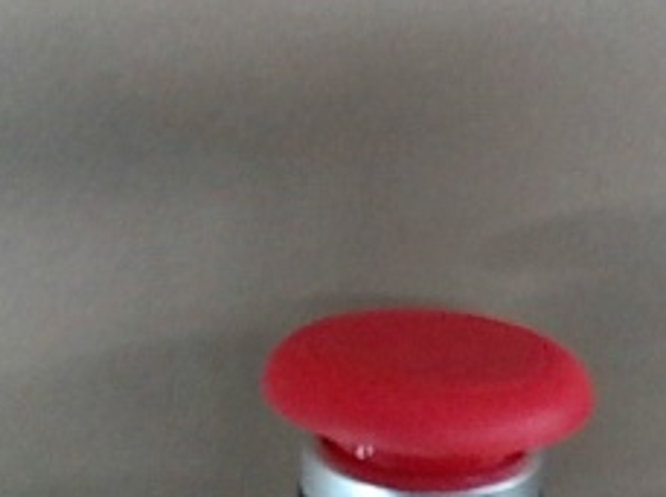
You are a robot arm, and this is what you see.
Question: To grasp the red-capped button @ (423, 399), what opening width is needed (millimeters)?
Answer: 36 millimeters

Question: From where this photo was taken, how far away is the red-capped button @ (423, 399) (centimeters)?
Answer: 12.1 centimeters

